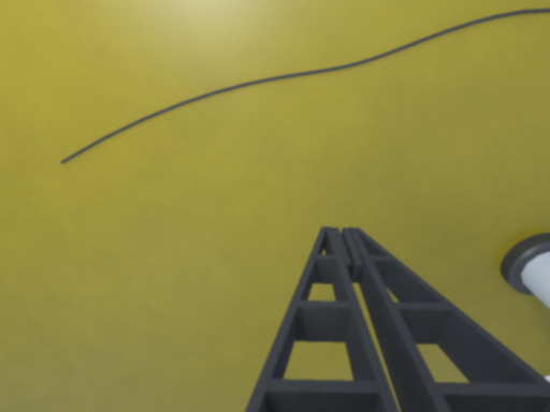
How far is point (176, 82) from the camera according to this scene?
304mm

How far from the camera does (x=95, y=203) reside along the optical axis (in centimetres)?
37.2

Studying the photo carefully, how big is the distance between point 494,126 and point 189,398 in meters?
0.65

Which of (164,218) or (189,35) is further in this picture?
(164,218)

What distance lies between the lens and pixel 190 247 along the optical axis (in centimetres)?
40.0

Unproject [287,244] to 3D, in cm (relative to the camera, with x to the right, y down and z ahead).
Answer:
(1.6, 5.0, 39.4)

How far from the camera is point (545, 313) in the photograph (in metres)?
0.44

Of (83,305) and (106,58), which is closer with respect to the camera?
(106,58)

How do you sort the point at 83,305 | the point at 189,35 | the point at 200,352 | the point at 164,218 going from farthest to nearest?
the point at 200,352 > the point at 83,305 > the point at 164,218 > the point at 189,35

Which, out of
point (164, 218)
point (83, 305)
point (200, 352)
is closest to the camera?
point (164, 218)

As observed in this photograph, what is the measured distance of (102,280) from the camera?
0.43 meters

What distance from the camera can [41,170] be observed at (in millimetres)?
353

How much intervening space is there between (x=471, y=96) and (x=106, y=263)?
489 millimetres

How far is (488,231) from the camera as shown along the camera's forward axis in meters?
0.38

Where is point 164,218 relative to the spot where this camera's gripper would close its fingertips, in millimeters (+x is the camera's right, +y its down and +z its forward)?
(-162, 6, 280)

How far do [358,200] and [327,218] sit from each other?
4.4 cm

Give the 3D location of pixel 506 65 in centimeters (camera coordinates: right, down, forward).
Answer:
(22.6, -13.7, 29.0)

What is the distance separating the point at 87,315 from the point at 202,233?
0.25 meters

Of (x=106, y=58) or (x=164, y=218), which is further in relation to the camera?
(x=164, y=218)

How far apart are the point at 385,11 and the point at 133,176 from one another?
0.32 metres

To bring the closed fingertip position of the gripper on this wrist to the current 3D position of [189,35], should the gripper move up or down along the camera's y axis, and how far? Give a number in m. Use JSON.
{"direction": "up", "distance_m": 0.173}

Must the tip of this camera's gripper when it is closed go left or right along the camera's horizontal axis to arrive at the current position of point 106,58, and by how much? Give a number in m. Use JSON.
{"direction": "left", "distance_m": 0.188}

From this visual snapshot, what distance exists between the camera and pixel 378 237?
1.265ft

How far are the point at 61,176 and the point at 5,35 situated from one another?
0.480 ft

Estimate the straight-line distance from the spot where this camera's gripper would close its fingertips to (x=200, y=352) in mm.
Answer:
487

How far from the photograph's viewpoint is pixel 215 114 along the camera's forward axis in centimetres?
31.8

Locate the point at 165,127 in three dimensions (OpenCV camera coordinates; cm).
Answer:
(-11.9, -8.6, 32.6)
